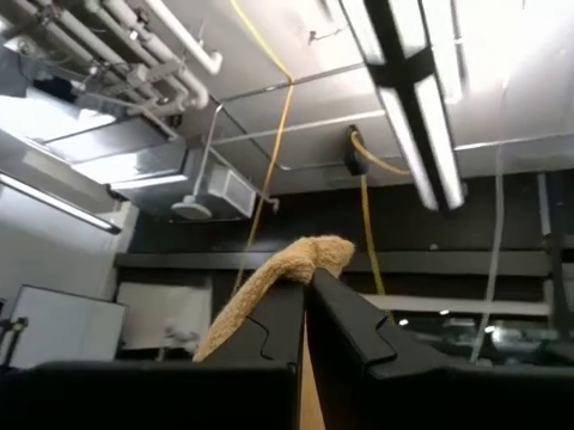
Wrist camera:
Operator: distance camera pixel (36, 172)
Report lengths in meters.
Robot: 3.33
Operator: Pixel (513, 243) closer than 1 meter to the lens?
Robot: no
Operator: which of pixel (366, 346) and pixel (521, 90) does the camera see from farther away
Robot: pixel (521, 90)
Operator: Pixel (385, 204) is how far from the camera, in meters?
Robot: 3.40
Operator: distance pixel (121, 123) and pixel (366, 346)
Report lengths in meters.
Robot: 3.00
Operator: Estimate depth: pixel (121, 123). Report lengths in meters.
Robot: 2.72
